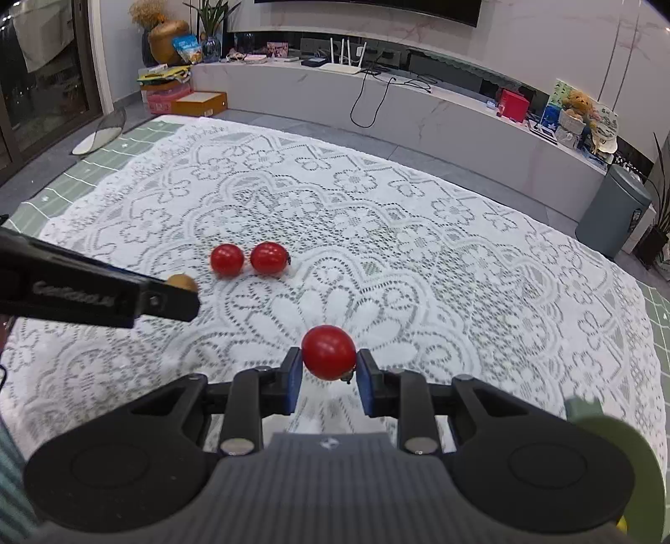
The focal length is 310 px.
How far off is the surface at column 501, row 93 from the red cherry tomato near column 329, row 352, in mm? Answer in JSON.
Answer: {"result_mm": 1674}
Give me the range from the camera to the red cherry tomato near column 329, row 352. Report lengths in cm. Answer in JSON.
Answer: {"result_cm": 14.5}
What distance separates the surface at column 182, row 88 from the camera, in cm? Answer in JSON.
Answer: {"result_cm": 158.3}
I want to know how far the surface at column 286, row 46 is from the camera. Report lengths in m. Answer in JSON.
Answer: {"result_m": 1.490}
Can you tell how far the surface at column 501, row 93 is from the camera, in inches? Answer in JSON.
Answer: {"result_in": 46.9}
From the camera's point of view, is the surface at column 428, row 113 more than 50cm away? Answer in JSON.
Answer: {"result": true}
